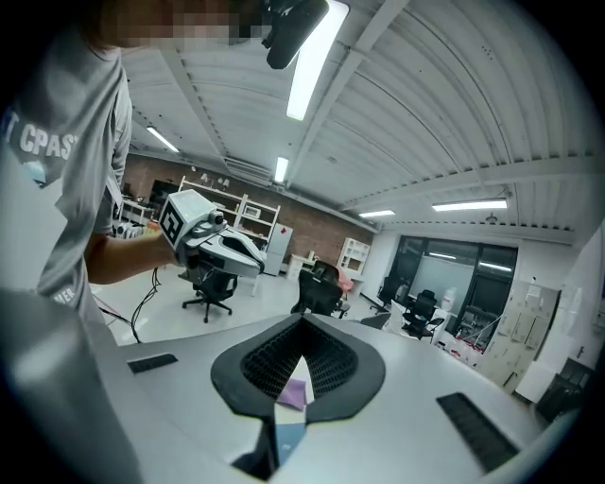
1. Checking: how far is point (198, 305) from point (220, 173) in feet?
Around 12.5 ft.
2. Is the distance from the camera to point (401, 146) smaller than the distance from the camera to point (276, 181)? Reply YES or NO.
YES.
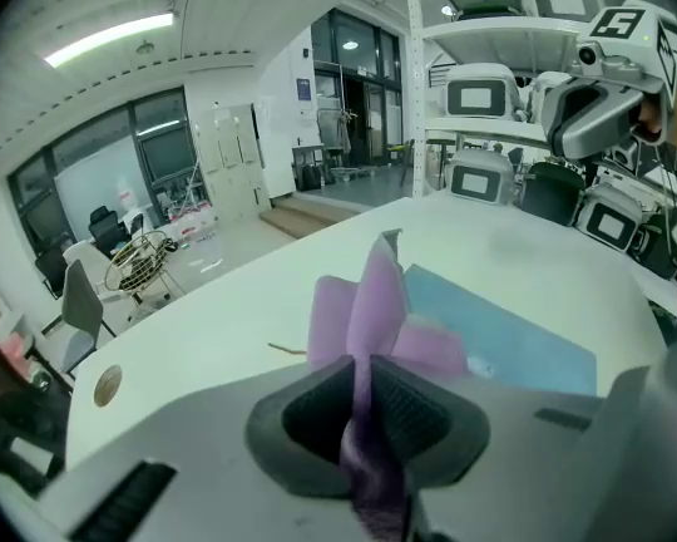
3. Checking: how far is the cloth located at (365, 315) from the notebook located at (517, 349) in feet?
Around 0.4 ft.
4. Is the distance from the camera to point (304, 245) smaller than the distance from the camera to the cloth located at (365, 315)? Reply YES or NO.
NO.
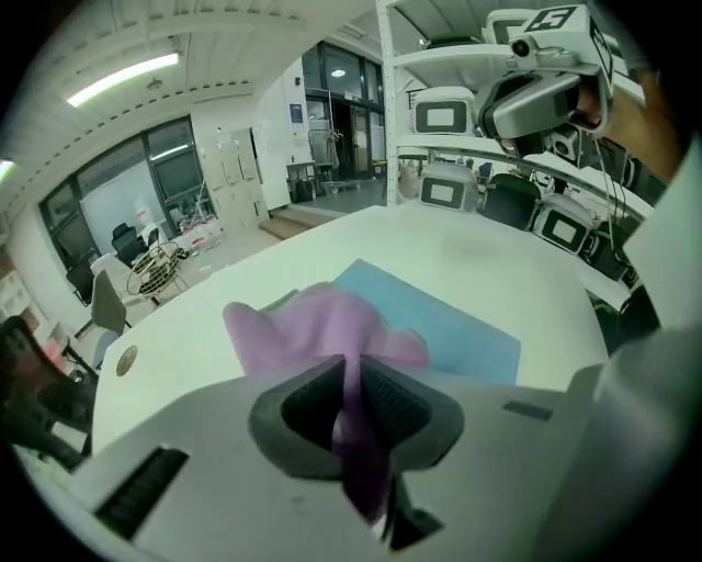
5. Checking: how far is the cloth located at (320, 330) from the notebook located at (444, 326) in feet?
Around 0.4 ft.
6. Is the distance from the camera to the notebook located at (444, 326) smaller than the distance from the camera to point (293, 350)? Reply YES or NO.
NO.
